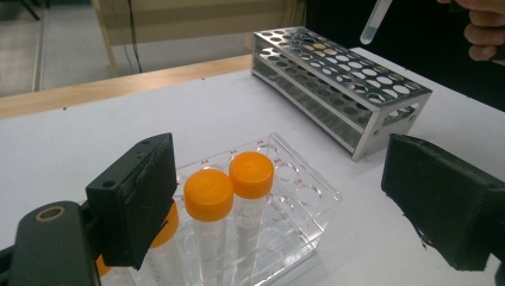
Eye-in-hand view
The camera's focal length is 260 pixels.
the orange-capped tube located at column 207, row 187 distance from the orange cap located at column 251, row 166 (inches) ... 0.9
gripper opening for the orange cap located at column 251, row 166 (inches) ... 0.7
